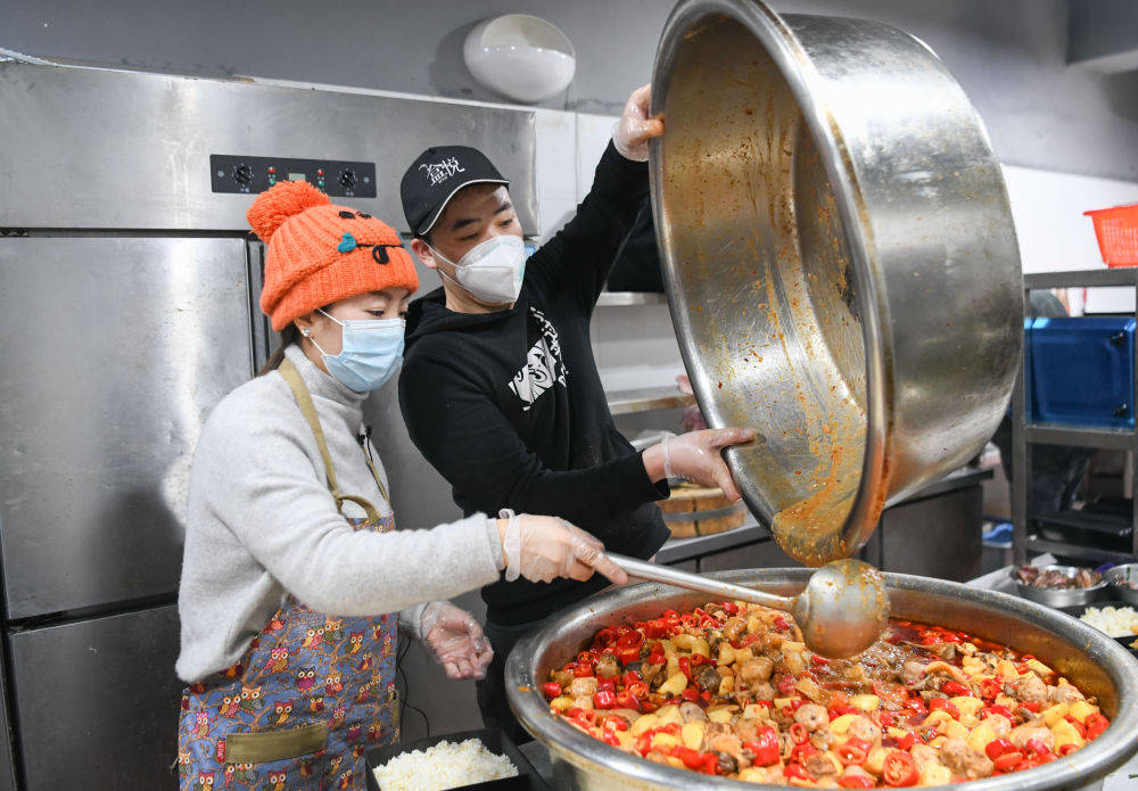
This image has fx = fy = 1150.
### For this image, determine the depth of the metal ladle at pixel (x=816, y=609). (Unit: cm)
149.7 centimeters

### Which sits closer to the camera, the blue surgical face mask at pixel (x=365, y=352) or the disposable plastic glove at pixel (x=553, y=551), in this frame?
the disposable plastic glove

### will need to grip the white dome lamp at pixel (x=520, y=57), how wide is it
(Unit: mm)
292 millimeters

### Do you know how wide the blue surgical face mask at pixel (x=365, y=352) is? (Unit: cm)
15.2 centimeters

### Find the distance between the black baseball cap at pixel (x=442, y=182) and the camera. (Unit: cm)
192.0 centimeters

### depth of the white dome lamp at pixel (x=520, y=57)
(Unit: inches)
116.2 inches

